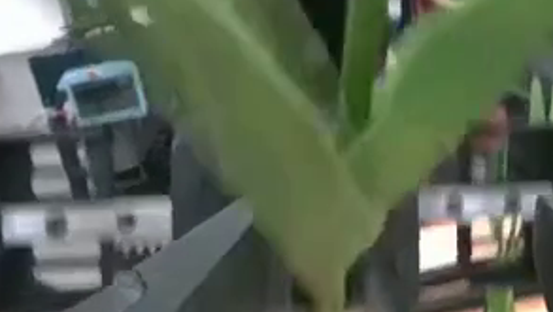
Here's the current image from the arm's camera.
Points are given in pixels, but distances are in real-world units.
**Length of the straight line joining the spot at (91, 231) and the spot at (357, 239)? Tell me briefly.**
It comes to 11.1 centimetres.

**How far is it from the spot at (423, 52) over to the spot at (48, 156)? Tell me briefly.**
Somewhere around 14.2 centimetres.

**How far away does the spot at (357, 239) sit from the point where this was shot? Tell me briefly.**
It's 9.4 centimetres away.

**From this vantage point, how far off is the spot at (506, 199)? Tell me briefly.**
Estimated at 19.3 centimetres.

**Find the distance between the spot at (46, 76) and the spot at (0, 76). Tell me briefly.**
Around 282.5 centimetres.

